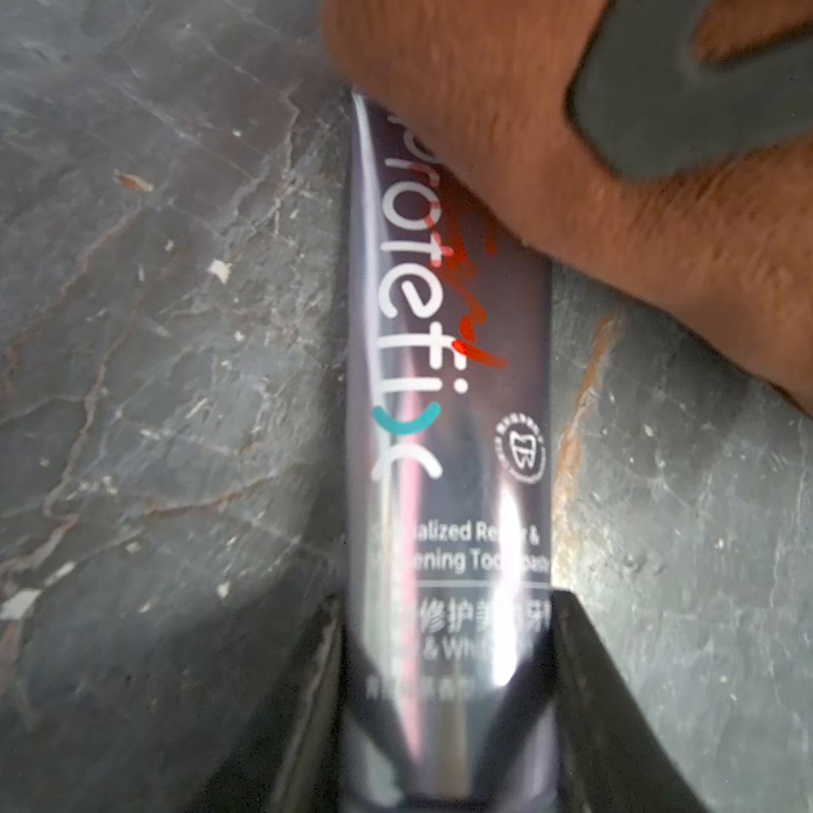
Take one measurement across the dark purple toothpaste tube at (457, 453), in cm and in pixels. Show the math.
Actual size ≈ 3.7 cm
Opposite edges: (344, 453), (551, 453)
Size in the image = 551 − 344 = 207 px
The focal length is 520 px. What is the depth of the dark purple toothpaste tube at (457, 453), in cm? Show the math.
Distance = focal length × actual size ÷ size in the image = 520 × 3.7 ÷ 207 = 9.3 cm
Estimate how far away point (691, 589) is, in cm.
12.1
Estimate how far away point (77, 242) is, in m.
0.102
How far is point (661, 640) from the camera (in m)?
0.115
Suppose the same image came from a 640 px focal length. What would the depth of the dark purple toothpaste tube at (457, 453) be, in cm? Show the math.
Distance = focal length × actual size ÷ size in the image = 640 × 3.7 ÷ 207 = 11.4 cm
